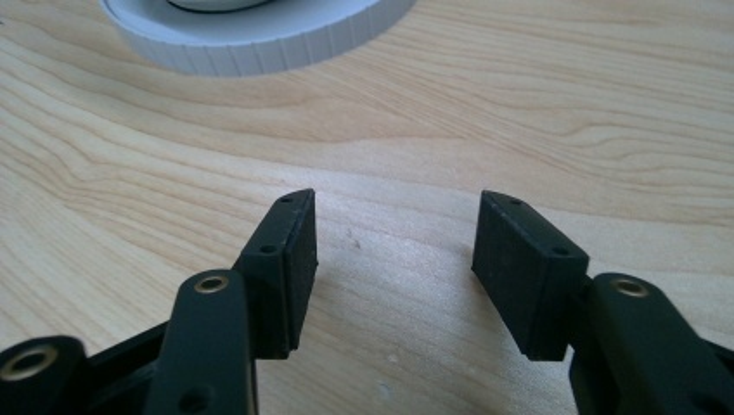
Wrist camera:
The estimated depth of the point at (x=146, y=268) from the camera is 118 millimetres.
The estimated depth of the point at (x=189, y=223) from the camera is 126 millimetres.
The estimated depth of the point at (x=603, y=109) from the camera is 139 millimetres.
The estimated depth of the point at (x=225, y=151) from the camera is 141 millimetres.
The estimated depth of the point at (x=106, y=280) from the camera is 117 millimetres.
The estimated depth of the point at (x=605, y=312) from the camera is 60 millimetres.
